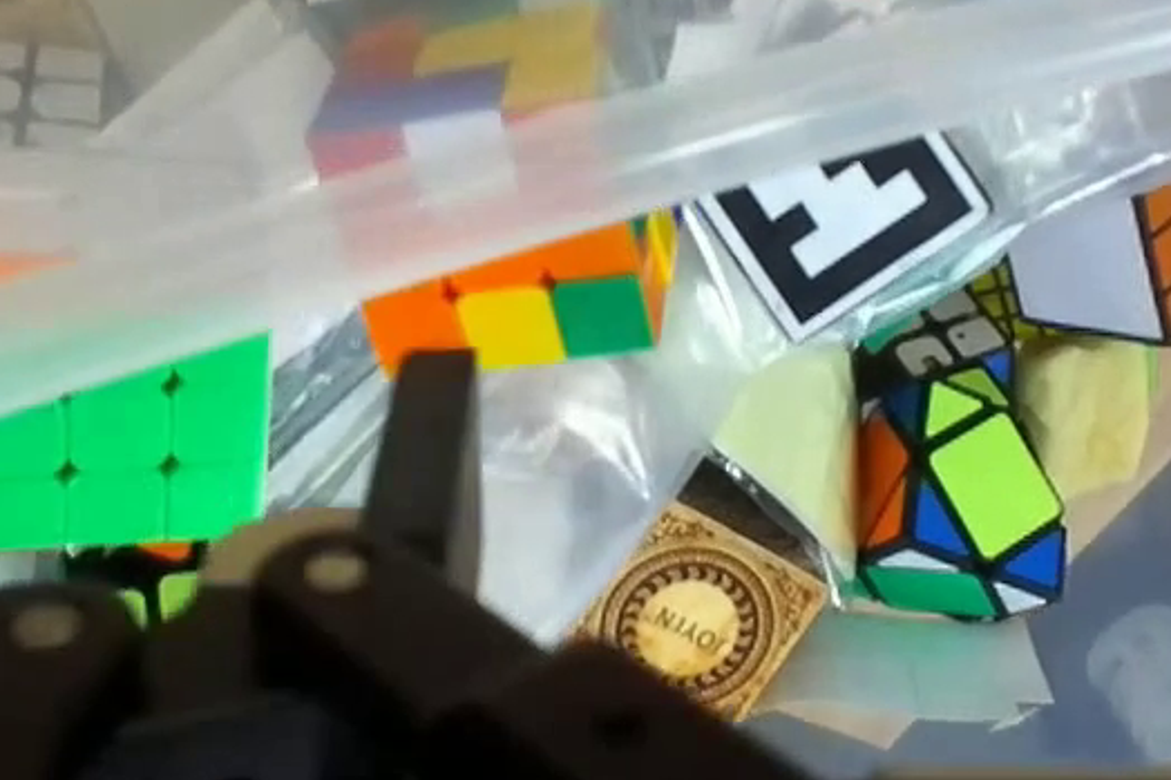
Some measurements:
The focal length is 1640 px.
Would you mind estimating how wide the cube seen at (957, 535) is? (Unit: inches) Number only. 2.3
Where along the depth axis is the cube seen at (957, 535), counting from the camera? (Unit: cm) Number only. 48.3
